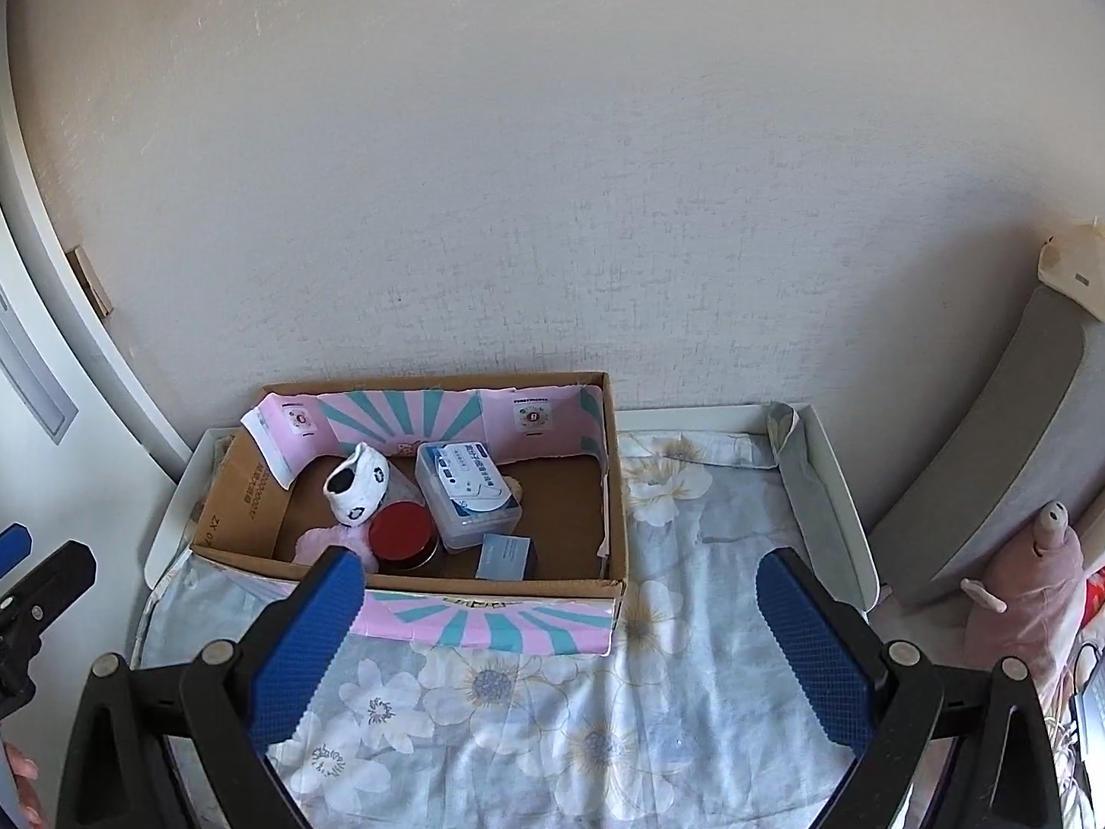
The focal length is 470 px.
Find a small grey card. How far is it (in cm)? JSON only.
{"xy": [505, 558], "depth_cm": 33.8}
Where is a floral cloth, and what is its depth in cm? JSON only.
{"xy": [709, 661], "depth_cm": 31.1}
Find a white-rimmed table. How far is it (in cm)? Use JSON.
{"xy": [831, 478], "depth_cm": 35.7}
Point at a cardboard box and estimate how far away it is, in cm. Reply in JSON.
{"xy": [245, 501], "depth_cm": 34.7}
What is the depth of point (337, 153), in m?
0.248
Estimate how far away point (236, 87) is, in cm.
20.1
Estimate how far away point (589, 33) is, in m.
0.195
